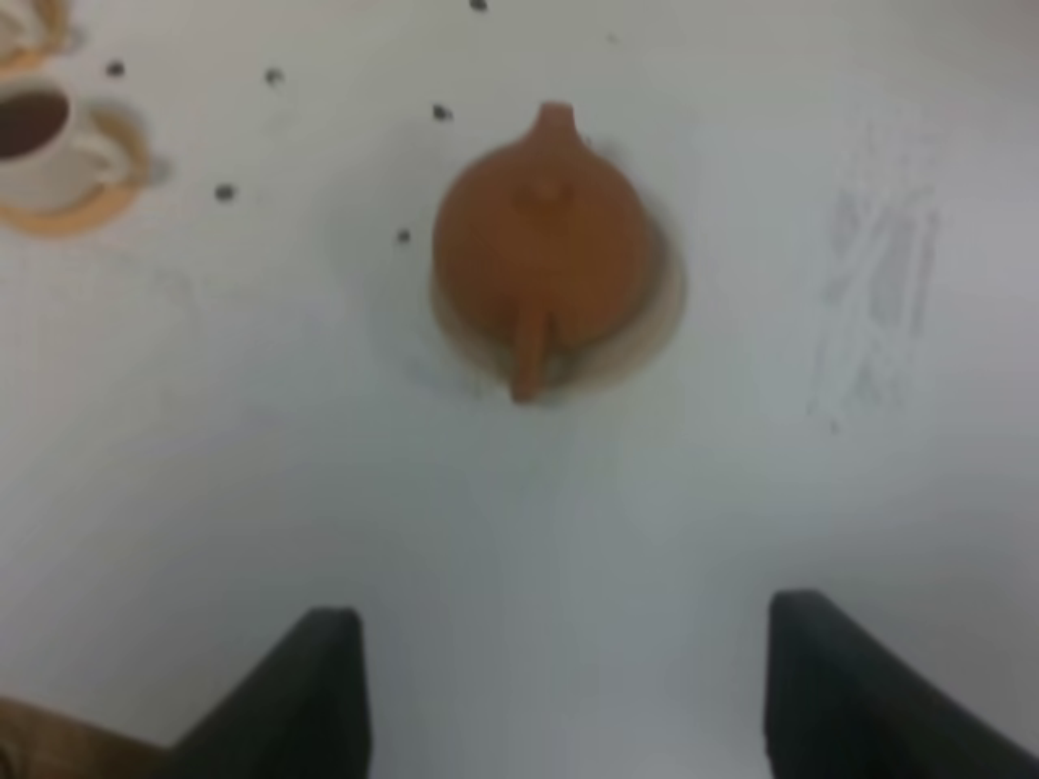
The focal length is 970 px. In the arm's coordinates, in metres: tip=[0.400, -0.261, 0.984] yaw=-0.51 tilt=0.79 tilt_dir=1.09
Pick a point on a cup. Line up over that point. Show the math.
Cup: pixel (41, 140)
Where the gripper would land: (549, 751)
Offset right in the image ≈ -0.211 m
Offset up in the image ≈ 0.244 m
Image right, in the arm's axes = (cos(yaw), sin(yaw)) = (cos(-0.51), sin(-0.51)) = (0.873, -0.488)
Image up, in the arm's axes = (-sin(yaw), cos(yaw)) = (0.488, 0.873)
Move = offset right × image right + offset up × image up = -0.211 × (0.873, -0.488) + 0.244 × (0.488, 0.873) = (-0.065, 0.316) m
New position = tip + move = (0.400, -0.261) + (-0.065, 0.316) = (0.335, 0.055) m
Distance to move = √((-0.065)² + 0.316²) = 0.323 m
Lined up to begin with (within 0.02 m)? 0.323 ≥ 0.02, so no
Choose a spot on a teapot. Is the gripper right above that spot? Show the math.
Teapot: pixel (544, 244)
Where the gripper would land: (549, 751)
Offset right in the image ≈ 0.002 m
Offset up in the image ≈ 0.173 m
Image right, in the arm's axes = (cos(yaw), sin(yaw)) = (cos(-0.51), sin(-0.51)) = (0.873, -0.488)
Image up, in the arm's axes = (-sin(yaw), cos(yaw)) = (0.488, 0.873)
Move = offset right × image right + offset up × image up = 0.002 × (0.873, -0.488) + 0.173 × (0.488, 0.873) = (0.086, 0.150) m
New position = tip + move = (0.400, -0.261) + (0.086, 0.150) = (0.486, -0.111) m
Distance to move = √(0.086² + 0.150²) = 0.173 m
Lined up (within 0.02 m)? 0.173 ≥ 0.02, so no
